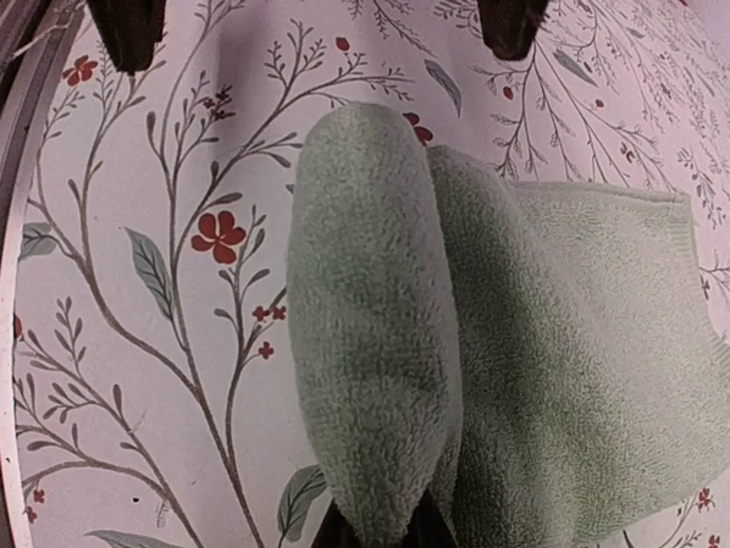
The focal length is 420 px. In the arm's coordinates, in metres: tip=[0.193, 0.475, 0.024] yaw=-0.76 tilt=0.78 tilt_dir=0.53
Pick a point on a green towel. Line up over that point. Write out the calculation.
Green towel: pixel (507, 348)
Going straight down, the gripper lands at: (383, 502)
Gap right in the image ≈ 0.041 m
Gap up in the image ≈ 0.041 m
Image right, in the arm's axes = (cos(yaw), sin(yaw)) = (cos(-0.76), sin(-0.76)) = (0.725, -0.689)
Image up, in the arm's axes = (-sin(yaw), cos(yaw)) = (0.689, 0.725)
Move = gap right × image right + gap up × image up = 0.041 × (0.725, -0.689) + 0.041 × (0.689, 0.725) = (0.058, 0.001) m
New position = tip + move = (0.193, 0.475) + (0.058, 0.001) = (0.251, 0.476) m
Length of the move = √(0.058² + 0.001²) = 0.058 m
Lined up before moving (within 0.02 m)? 0.058 ≥ 0.02, so no
